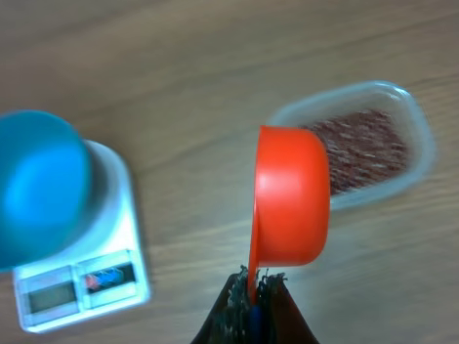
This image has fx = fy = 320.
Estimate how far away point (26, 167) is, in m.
0.39
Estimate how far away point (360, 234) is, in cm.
36.4
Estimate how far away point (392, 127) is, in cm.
35.9
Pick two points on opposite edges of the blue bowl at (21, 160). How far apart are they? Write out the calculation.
Real span: about 16.4 cm
Opposite edges: (22, 111), (22, 264)
Span in the image = 264 - 111 = 153 px
